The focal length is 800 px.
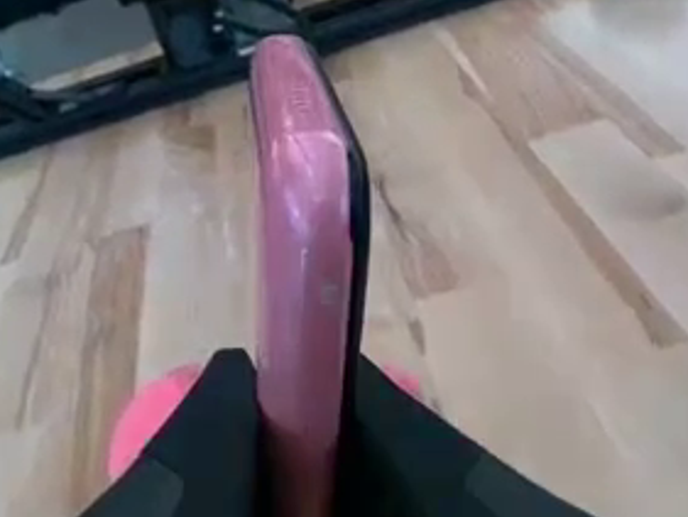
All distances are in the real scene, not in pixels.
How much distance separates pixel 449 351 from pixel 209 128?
0.318 m

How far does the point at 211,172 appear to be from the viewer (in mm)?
520

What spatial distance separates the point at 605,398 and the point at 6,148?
0.532 m

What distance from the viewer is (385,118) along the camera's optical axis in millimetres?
521

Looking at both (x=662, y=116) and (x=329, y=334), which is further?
(x=662, y=116)

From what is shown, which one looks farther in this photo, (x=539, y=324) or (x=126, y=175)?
(x=126, y=175)

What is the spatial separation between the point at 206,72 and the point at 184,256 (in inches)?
9.65

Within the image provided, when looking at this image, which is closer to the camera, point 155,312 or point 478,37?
point 155,312

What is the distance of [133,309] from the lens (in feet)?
1.345

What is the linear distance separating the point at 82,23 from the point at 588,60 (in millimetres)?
638

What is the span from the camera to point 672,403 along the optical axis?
0.946ft

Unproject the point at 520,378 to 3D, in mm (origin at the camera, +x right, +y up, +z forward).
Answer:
(64, -45, 312)

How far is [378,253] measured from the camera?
0.400 m

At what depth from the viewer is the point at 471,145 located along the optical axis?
0.467m

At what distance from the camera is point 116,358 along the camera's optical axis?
1.237 ft

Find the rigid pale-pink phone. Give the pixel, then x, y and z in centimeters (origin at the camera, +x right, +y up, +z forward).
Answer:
[302, 231], at (-0.4, 0.2, 6.9)

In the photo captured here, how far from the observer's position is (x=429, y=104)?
1.723ft

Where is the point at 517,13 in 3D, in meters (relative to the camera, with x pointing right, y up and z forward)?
(0.126, 0.182, 0.613)
